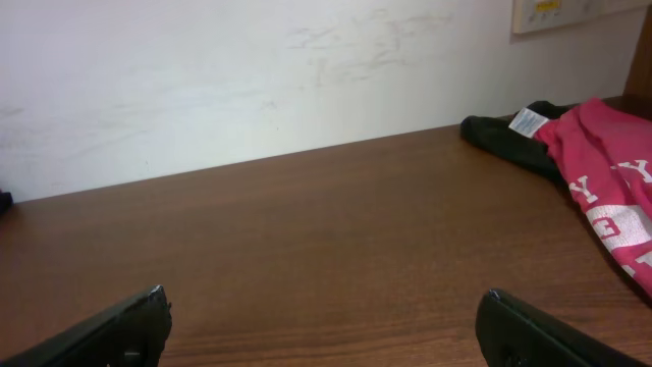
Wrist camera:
Depth of the dark garment located at column 509, row 135 from the viewer? Answer in a sentence.
I'd estimate 48.0 centimeters.
Distance of the red shirt located at column 611, row 194 from the lens? Tell me briefly.
About 33.3 centimeters.
Who's closer to the camera, pixel column 174, row 201 or pixel column 536, row 257? Answer in a sentence.
Pixel column 536, row 257 is nearer.
Distance, pixel column 406, row 126 to the dark garment located at column 509, row 135? Tell me briefly.
~18.2 centimeters
